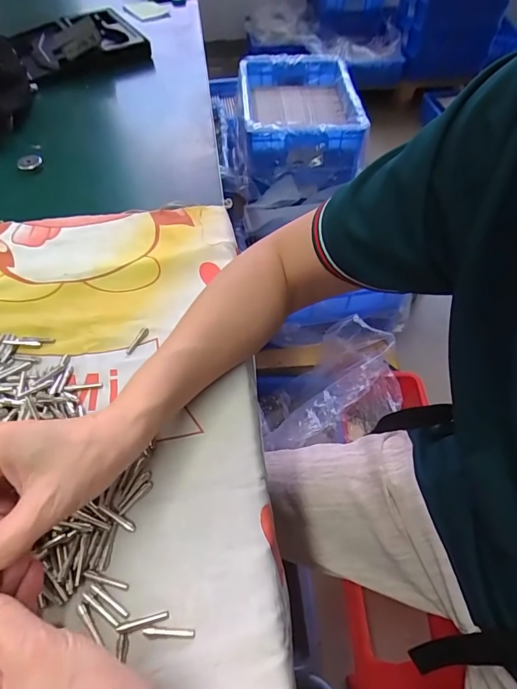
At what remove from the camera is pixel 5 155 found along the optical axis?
54.0cm

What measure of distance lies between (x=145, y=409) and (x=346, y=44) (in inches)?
79.28

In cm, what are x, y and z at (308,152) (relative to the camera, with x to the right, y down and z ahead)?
(12.0, -46.3, 99.8)

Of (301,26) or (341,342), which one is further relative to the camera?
(301,26)

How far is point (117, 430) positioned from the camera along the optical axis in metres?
0.24

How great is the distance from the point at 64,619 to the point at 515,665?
0.35m

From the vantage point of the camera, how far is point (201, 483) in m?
0.29

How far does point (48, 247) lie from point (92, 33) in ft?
1.43

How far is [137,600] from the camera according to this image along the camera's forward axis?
25.3 centimetres

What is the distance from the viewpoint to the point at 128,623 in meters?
0.24

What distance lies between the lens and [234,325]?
0.31 metres

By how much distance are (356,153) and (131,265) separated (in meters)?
0.81

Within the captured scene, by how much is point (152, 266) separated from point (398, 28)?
1.85 metres

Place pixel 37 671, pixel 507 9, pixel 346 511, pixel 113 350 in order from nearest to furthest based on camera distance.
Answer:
pixel 37 671 < pixel 113 350 < pixel 346 511 < pixel 507 9

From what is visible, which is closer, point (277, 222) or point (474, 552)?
point (474, 552)

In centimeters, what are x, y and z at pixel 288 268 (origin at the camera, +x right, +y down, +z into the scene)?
(2.5, -6.3, 34.3)

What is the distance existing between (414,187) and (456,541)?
0.34m

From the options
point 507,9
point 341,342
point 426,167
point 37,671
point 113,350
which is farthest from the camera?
point 507,9

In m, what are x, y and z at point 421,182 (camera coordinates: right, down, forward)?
(0.096, -0.095, 0.243)

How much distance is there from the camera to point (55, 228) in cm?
45.4

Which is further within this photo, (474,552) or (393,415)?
(393,415)

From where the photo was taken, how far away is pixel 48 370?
345mm

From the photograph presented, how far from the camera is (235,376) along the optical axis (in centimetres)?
33.8
